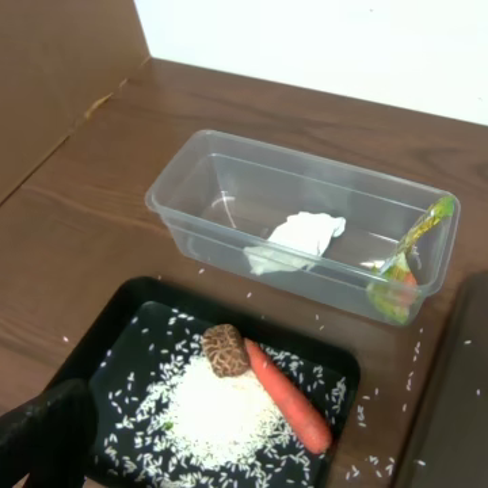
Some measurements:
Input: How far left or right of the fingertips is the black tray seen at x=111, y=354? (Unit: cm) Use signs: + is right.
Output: -20.4
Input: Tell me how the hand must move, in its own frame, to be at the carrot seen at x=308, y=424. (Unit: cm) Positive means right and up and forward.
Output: (0.1, -24.7, 21.2)
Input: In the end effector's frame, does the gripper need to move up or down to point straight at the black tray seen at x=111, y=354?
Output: down
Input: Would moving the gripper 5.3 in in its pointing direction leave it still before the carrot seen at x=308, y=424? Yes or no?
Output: yes
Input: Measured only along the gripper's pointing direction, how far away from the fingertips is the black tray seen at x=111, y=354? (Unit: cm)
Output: 29.0
